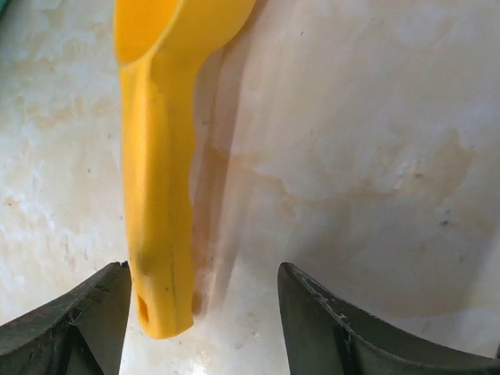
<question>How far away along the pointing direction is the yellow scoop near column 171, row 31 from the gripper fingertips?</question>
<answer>About 4.0 cm</answer>
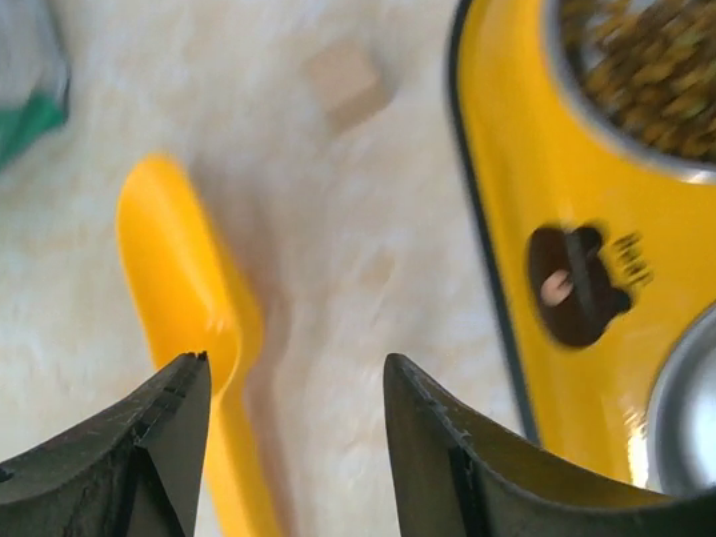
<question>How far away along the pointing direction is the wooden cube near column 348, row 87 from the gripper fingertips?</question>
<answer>About 16.6 cm</answer>
